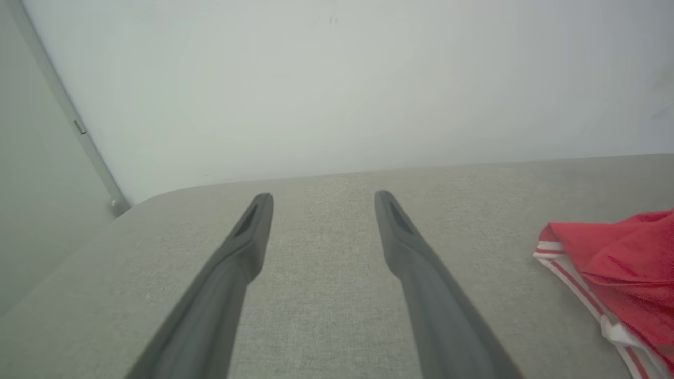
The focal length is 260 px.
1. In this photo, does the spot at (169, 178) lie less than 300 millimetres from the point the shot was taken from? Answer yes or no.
no
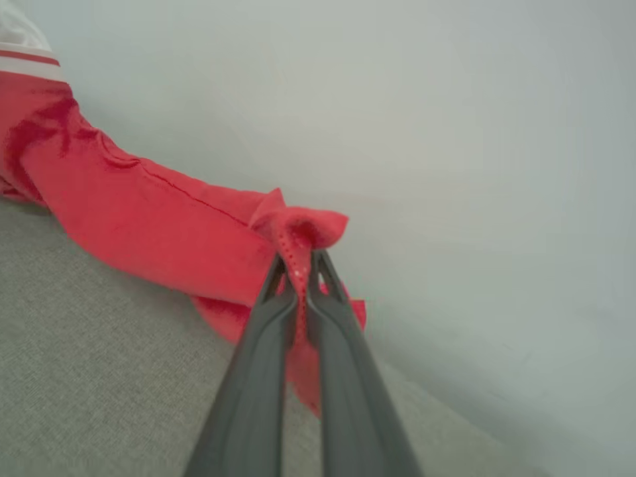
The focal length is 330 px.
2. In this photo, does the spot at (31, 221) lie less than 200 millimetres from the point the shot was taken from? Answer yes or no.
no
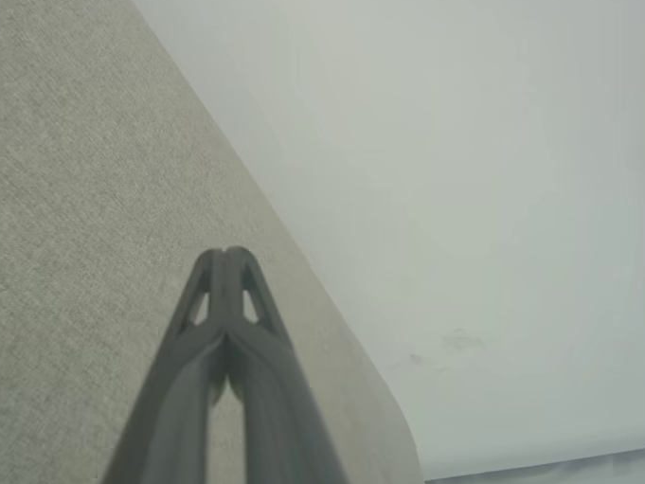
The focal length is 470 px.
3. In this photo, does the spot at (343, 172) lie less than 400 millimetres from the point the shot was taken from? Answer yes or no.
no
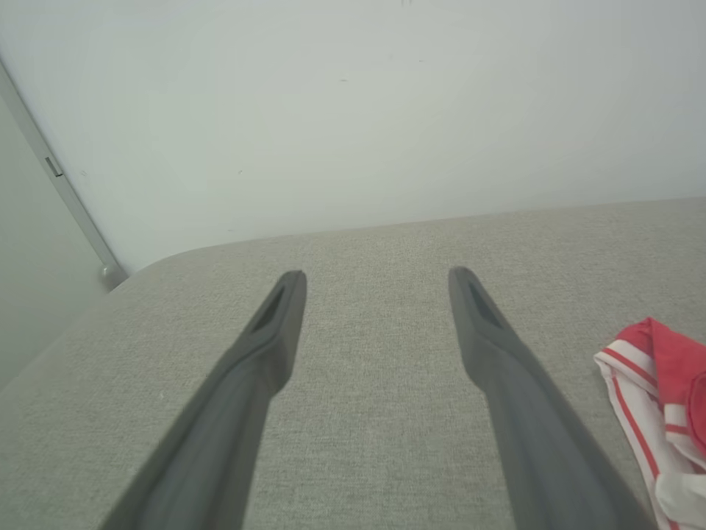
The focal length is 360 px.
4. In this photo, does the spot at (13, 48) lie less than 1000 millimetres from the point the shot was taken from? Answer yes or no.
yes
